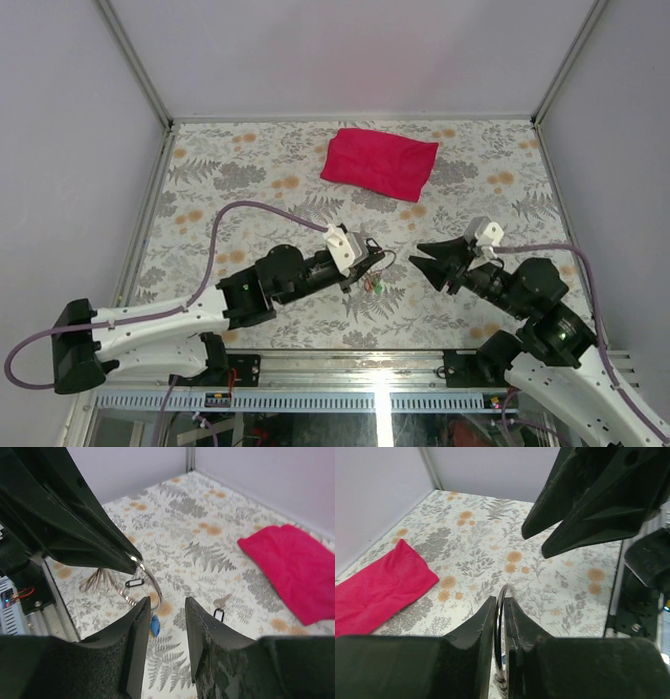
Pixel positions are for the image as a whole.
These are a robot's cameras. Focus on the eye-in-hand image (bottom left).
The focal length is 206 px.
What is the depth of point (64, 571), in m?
0.554
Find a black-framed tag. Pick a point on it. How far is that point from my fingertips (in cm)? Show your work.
Where the fingertips would meet: at (168, 600), depth ≈ 14.9 cm
Black-framed tag: at (133, 583), depth ≈ 51.6 cm
Forward = object depth − fingertip depth = 51.6 − 14.9 = 36.7 cm
Right of the fingertips ≈ -8.9 cm
Down from the fingertips ≈ 0.1 cm
Distance = √(forward² + right² + down²) = √(36.7² + (-8.9)² + 0.1²) = 37.8 cm
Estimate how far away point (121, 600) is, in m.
0.485
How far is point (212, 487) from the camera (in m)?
0.820
